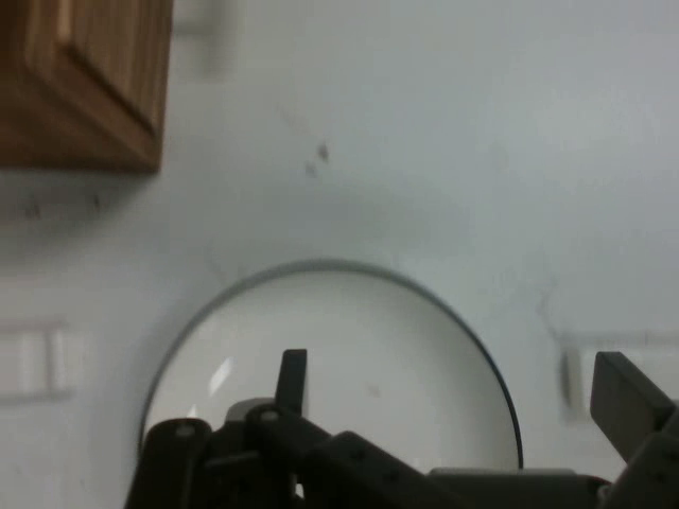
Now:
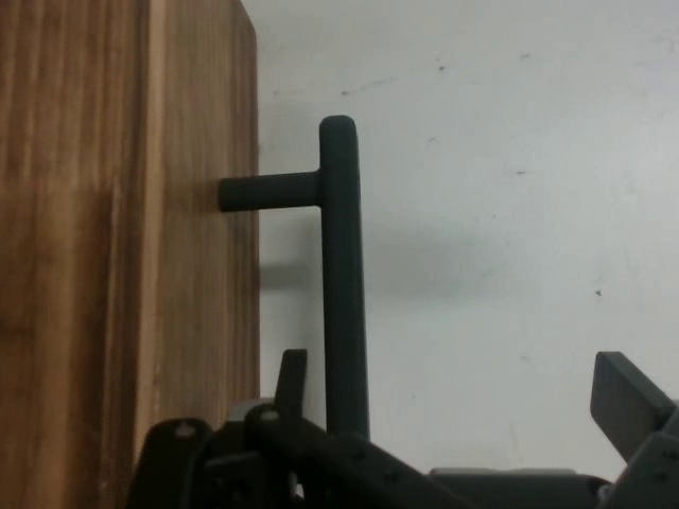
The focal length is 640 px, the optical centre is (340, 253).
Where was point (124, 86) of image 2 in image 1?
out of view
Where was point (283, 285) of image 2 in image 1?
out of view
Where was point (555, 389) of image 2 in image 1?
out of view
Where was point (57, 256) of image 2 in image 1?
out of view
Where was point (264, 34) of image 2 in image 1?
out of view
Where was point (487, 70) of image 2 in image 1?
out of view
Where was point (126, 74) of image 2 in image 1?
out of view
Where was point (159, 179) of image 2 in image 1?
out of view
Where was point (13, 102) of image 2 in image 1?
out of view
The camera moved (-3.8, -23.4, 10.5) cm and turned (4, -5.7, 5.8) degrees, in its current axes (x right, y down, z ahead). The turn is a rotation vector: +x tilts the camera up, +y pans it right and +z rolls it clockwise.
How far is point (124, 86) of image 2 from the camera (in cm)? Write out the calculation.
Same point in image 1: out of view, so can't triangulate
Depth ~ 20.0 cm
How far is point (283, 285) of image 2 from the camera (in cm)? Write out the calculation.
Same point in image 1: out of view, so can't triangulate
Depth ~ 31.4 cm
